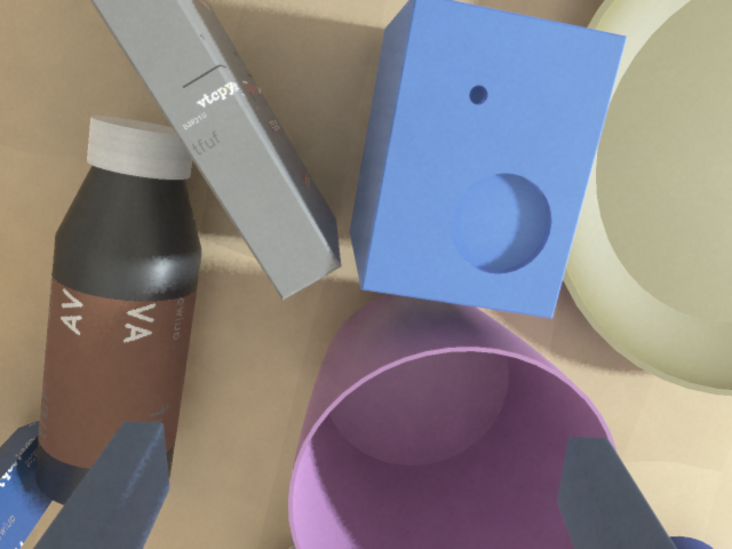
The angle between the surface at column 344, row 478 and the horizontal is 83 deg.
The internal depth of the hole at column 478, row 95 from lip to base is 0.4 centimetres.
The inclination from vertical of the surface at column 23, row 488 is 0 deg.
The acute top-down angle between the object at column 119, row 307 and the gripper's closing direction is 80 deg.
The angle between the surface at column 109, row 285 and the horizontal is 1 deg.
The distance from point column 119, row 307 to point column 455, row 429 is 13.4 centimetres.
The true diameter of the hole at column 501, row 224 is 2.5 centimetres.
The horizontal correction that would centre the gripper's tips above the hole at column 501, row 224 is 5.2 centimetres.
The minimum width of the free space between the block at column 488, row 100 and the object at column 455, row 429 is 0.9 centimetres.
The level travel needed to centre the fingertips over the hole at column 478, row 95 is 7.4 centimetres.
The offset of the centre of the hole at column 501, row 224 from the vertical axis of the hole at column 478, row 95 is 3.1 centimetres.
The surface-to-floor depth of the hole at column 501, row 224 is 0.4 centimetres.
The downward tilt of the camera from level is 74 deg.
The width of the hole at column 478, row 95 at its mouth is 0.4 centimetres.
